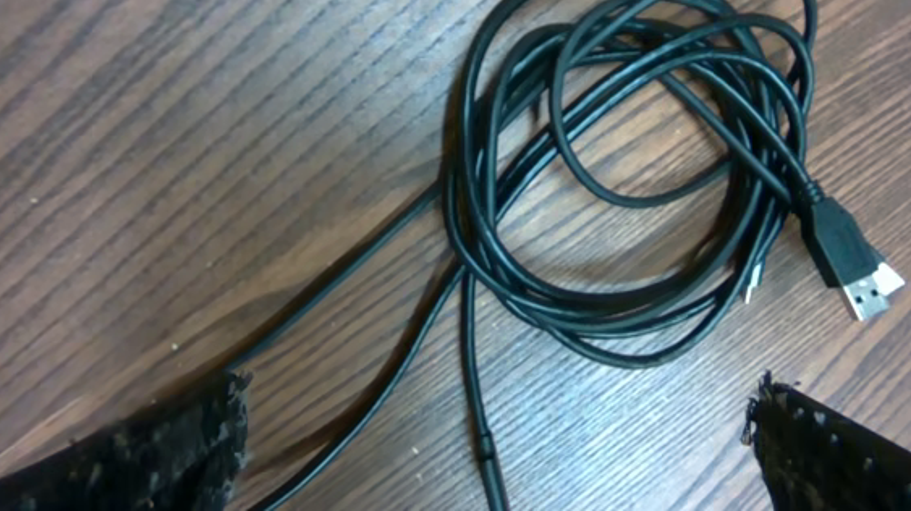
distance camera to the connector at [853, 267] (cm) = 17.1
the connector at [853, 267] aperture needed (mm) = 18
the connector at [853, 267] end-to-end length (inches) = 1.6
